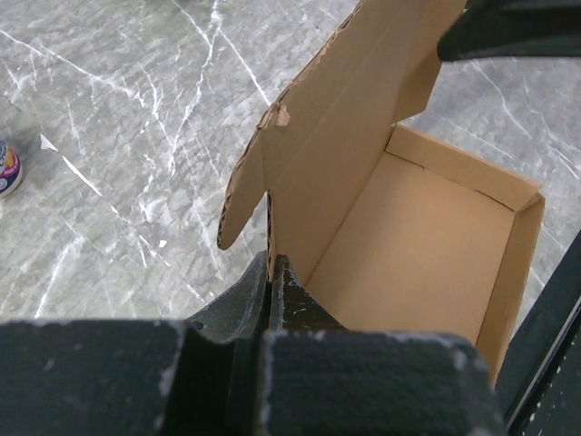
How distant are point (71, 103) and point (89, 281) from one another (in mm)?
193

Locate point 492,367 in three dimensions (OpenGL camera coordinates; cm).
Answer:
(13.8, -10.0, -23.8)

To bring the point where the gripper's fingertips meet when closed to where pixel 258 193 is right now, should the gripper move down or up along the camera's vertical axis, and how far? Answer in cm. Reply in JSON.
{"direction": "up", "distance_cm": 2.6}

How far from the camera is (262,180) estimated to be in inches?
4.39

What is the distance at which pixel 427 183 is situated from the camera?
0.315 meters

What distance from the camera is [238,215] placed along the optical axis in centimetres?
11.0

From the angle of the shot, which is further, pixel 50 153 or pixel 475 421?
pixel 50 153

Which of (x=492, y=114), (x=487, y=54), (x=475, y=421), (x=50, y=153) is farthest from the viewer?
(x=492, y=114)

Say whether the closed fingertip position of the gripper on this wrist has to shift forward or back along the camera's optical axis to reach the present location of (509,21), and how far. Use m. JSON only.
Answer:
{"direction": "forward", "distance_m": 0.024}

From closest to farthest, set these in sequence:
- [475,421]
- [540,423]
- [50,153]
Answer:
1. [475,421]
2. [540,423]
3. [50,153]

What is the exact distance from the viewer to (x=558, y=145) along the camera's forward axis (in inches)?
13.39

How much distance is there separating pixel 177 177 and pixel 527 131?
341 millimetres

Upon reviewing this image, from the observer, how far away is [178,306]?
10.81 inches

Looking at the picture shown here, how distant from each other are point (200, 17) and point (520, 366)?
1.526 feet

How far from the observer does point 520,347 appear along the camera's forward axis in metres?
0.265

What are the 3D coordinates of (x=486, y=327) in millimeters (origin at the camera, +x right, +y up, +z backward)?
(146, -80, -262)

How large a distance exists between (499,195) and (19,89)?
0.477 m

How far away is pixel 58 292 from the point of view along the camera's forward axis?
0.914ft

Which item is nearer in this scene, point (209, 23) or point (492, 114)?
point (492, 114)

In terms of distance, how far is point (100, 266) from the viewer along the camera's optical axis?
287 millimetres

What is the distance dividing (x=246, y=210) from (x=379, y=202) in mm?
213

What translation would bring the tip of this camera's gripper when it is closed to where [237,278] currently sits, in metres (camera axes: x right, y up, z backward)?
(-0.036, -0.029, -0.135)

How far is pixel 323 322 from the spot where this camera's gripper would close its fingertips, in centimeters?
7.1

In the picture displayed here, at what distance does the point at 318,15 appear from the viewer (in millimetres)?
413

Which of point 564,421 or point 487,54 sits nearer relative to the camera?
point 487,54

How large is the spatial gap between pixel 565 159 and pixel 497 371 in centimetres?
22.3

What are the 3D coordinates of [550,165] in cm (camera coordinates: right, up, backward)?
(24.6, 5.1, -33.1)
